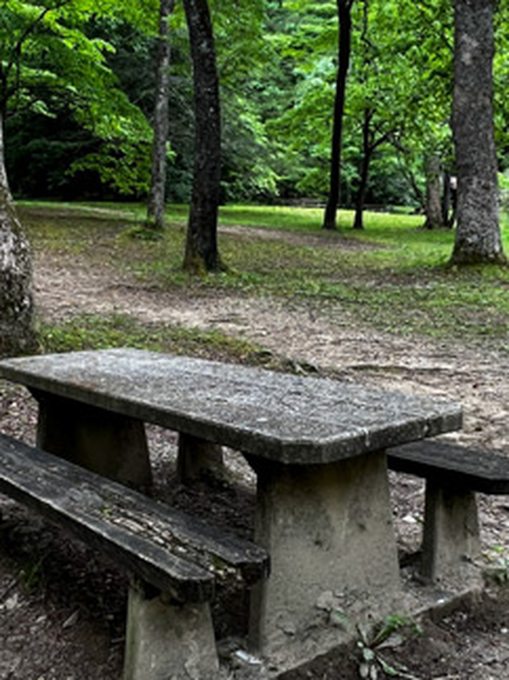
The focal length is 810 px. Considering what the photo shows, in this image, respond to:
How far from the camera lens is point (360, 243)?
18.9 meters

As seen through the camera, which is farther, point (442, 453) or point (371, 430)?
point (442, 453)

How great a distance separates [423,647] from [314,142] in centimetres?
2347

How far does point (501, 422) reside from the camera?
16.3 ft

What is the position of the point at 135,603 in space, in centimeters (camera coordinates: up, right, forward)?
(-68, -31, 212)

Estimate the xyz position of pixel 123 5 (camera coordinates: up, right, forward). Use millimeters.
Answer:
(6696, -2626, 16151)

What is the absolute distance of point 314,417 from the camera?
8.13 ft

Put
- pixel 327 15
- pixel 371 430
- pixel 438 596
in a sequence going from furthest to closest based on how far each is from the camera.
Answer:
pixel 327 15
pixel 438 596
pixel 371 430

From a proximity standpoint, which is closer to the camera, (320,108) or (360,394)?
(360,394)

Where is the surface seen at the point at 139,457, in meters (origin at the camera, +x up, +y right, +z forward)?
(-0.54, -0.53, 3.76)

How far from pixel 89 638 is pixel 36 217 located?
51.7 ft

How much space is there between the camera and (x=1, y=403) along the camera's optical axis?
5.00 metres

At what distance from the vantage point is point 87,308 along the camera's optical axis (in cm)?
831

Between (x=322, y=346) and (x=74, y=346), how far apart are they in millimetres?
2247

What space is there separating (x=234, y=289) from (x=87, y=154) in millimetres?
13232

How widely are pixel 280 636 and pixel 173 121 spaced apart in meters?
20.9

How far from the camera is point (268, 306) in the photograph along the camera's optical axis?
9.20 meters

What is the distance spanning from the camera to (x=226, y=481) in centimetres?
392

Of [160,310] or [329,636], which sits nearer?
[329,636]

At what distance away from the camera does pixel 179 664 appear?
218 cm

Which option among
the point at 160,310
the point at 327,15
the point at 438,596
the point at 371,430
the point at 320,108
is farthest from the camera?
the point at 327,15

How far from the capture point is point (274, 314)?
28.5 feet

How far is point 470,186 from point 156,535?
1020 centimetres
